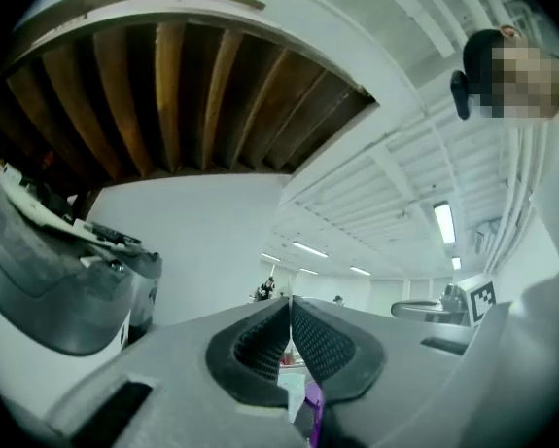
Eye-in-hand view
the point at (273,104) vs the point at (193,166), which is further away
[A] the point at (193,166)
[B] the point at (273,104)

[A] the point at (193,166)

Range to the point at (261,138)?
[A] 0.59 meters
[B] 1.17 meters

[B] 1.17 meters

the point at (373,177) vs the point at (207,161), which is further away
[A] the point at (207,161)
[B] the point at (373,177)

[B] the point at (373,177)

What's the range from the camera to the point at (238,236)?
[A] 3.13 meters
[B] 2.12 meters
[C] 1.44 meters
[D] 4.61 meters

[C] 1.44 meters

Camera distance of the point at (245,236)?
[A] 4.86 meters
[B] 1.48 meters
[C] 0.81 meters
[D] 2.68 meters

[B] 1.48 meters

Could you work out the distance between the point at (373,177) and the point at (193,166)?
[A] 3.06 meters
[B] 4.64 meters
[C] 2.01 meters
[D] 1.33 meters

[C] 2.01 meters

What distance is there between the point at (207,161) and the point at (245,236)?
[A] 0.82 meters
[B] 1.74 meters
[C] 3.68 meters
[D] 7.80 meters

[A] 0.82 meters

